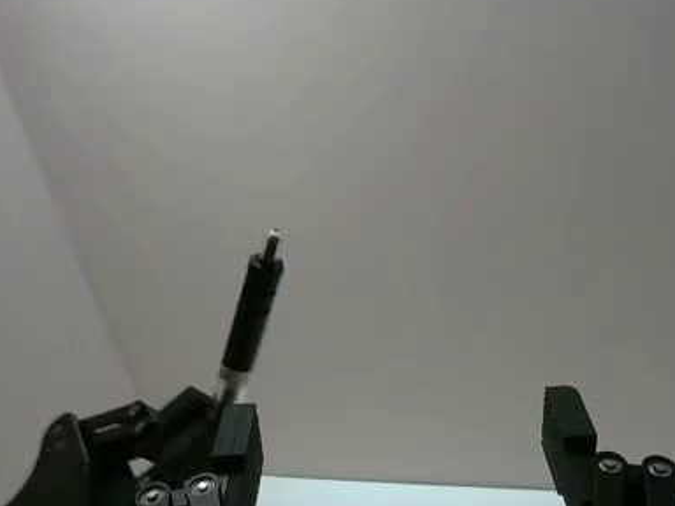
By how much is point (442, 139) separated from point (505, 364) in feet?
0.729

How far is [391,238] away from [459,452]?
0.240 meters

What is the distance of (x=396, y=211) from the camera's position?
0.667 m

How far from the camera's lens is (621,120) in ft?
1.670

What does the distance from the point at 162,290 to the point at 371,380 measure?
327 mm

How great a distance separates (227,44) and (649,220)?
446 mm

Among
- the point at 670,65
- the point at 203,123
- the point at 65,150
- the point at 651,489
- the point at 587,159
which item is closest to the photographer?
the point at 651,489

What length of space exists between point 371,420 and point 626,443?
0.933ft

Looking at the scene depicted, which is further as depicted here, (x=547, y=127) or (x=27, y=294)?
(x=27, y=294)

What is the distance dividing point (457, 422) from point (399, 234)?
0.679 ft

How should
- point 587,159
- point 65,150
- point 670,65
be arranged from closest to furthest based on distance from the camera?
1. point 670,65
2. point 587,159
3. point 65,150

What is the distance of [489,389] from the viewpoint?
0.677 meters

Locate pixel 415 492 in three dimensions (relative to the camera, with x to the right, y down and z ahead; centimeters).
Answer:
(8.7, 26.3, 77.2)

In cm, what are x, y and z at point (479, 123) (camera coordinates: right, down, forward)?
(12.1, -11.1, 58.1)

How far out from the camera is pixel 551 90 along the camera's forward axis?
1.750ft

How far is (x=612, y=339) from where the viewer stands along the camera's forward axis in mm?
580

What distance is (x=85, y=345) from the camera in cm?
99.5

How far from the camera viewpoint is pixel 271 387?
871mm

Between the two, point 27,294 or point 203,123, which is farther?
point 27,294

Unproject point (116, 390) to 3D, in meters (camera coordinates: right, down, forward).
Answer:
(-0.315, 0.197, 1.030)

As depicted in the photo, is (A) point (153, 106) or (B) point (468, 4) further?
(A) point (153, 106)

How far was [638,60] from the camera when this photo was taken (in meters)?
0.485

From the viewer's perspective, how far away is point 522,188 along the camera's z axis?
579mm
